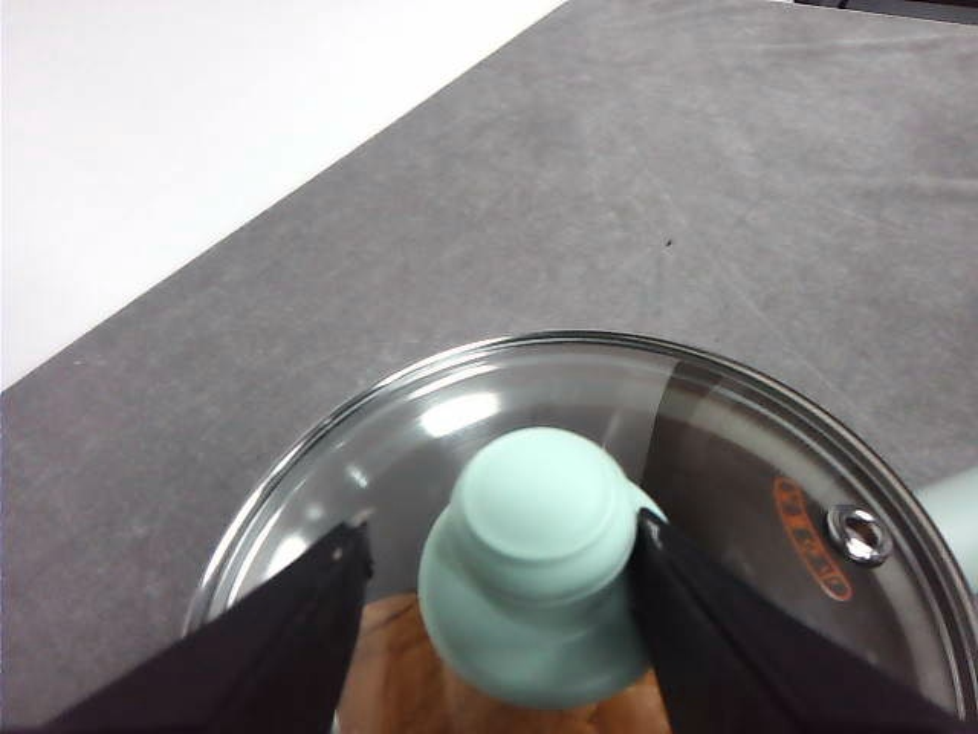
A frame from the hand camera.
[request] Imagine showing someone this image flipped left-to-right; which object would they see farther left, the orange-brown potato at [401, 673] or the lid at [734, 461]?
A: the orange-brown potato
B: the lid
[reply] B
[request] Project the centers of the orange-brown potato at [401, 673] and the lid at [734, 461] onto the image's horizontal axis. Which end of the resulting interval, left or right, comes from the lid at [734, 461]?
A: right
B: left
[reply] A
